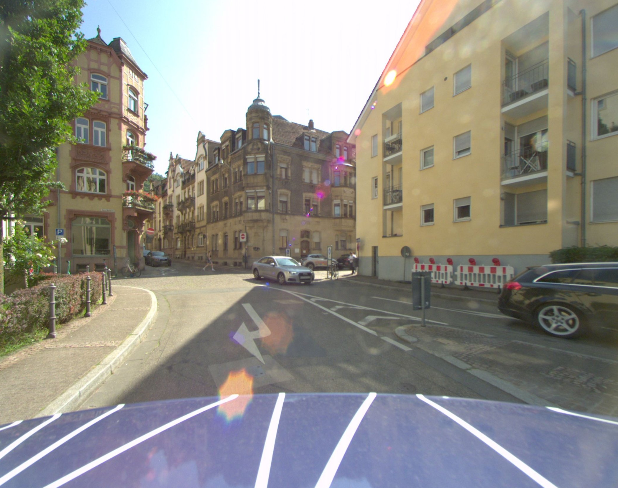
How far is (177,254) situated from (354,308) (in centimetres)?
4096

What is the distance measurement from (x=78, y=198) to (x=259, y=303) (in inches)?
674

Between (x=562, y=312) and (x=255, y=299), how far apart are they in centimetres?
800

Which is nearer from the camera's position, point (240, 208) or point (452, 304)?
point (452, 304)

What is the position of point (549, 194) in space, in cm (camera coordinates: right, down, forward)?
(792, -159, 996)

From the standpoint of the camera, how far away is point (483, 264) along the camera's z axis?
37.9 ft

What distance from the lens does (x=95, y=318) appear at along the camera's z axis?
19.6ft

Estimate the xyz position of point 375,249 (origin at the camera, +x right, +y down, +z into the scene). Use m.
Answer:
(4.33, 0.41, 18.54)

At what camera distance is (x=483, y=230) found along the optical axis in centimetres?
1158

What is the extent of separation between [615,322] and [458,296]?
6.33 m

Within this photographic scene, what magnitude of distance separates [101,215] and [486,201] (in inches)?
891

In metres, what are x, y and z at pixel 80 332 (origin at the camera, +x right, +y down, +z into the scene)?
(-4.56, 1.75, 4.79)

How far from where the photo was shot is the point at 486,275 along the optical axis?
11.1 m

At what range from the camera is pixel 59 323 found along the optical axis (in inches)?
180

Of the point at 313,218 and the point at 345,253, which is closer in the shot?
the point at 313,218

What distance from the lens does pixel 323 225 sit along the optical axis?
29.3 m

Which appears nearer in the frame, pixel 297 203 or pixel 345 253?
pixel 297 203

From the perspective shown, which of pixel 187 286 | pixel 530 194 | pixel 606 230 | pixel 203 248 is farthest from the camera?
pixel 203 248

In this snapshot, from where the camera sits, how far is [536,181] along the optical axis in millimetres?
10379

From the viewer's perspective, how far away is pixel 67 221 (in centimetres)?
1670

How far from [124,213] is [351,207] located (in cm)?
2202

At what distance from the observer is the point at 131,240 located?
2016 centimetres

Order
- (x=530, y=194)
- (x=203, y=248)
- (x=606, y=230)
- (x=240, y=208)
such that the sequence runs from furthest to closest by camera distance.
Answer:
(x=203, y=248)
(x=240, y=208)
(x=530, y=194)
(x=606, y=230)
